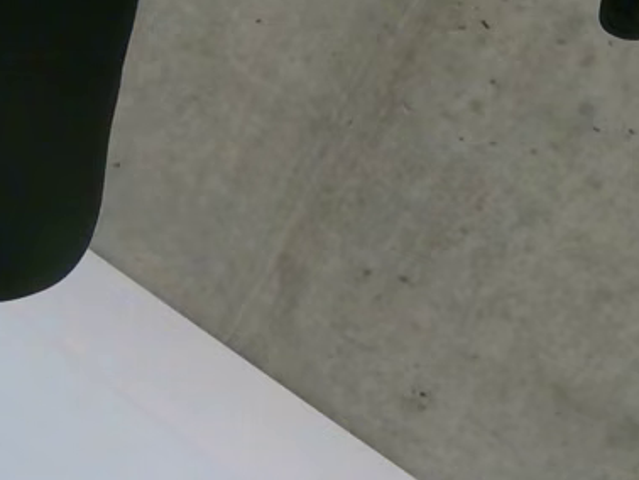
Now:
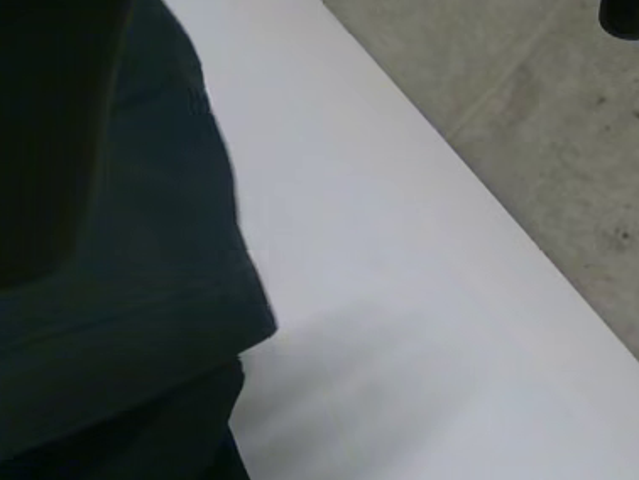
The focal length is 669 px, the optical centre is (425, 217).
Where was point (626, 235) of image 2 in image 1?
[423, 394]
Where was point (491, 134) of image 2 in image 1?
[269, 327]
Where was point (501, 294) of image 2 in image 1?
out of view
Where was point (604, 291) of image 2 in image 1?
[417, 454]
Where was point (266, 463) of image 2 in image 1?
out of view
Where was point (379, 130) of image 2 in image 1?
[149, 358]
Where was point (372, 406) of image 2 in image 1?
out of view
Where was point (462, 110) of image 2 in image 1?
[235, 310]
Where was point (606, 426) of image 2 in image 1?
out of view
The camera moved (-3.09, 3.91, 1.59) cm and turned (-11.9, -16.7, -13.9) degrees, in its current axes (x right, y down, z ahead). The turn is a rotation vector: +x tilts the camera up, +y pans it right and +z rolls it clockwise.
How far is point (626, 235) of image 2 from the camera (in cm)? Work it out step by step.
Same point in image 1: (423, 394)
Lens distortion: small
Without the rotation = (423, 394) rotated by (11.9, 16.7, 13.9) degrees = (592, 273)
Shift in y = 273 - 235 = 38 px
Pixels from centre = 273 - 217 = 56 px
Depth = (focal length · move down - pixels from centre · move ahead) / shift = (669 · 3.91 - 56 · 1.59) / 38 = (2615.79 - 89.04) / 38 = 2526.75 / 38 = 66.5 cm
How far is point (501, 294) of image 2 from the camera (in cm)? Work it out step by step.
Same point in image 1: out of view, so can't triangulate
Estimated depth ≈ 57.7 cm
